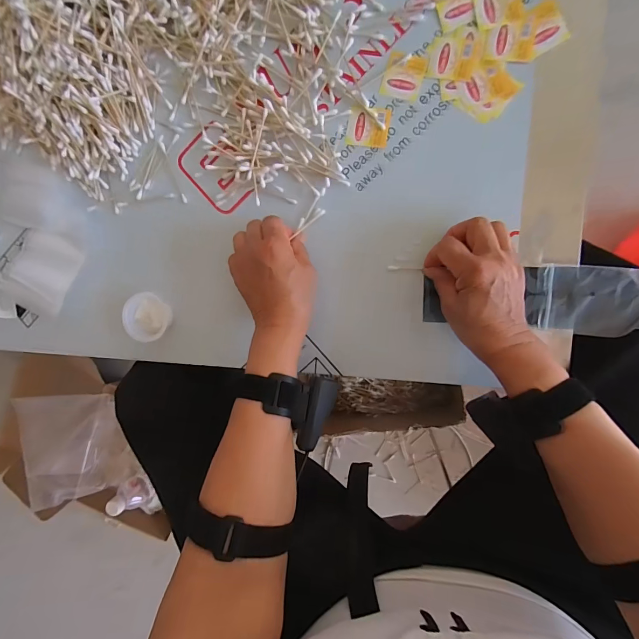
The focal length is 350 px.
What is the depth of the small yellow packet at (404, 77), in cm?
36.0
